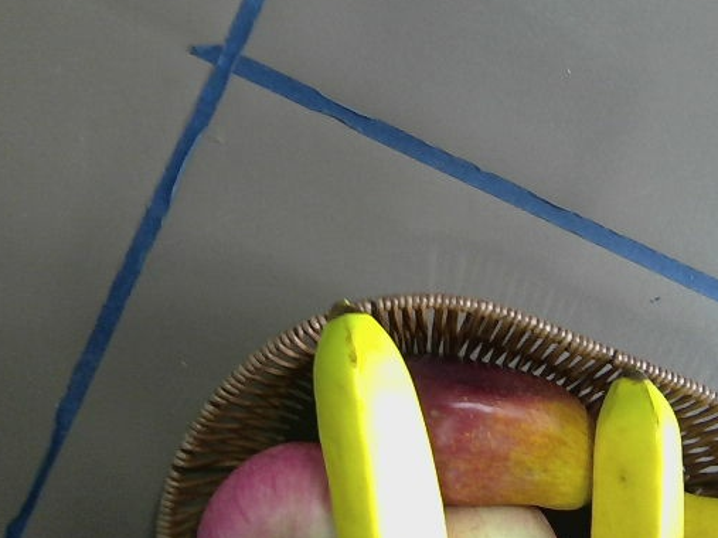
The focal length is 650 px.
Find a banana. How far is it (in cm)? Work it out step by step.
Pixel: (636, 482)
Opposite edges: (592, 498), (682, 506)
Apparent size = sqrt((682 - 592)**2 + (506 - 498)**2) = 90 px
Physical size ~ 3.4 cm
Depth = focal length * physical size / apparent size = 650 * 3.4 / 90 = 24.6 cm
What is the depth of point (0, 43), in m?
0.309
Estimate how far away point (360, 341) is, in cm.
24.1
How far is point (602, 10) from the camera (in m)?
0.319
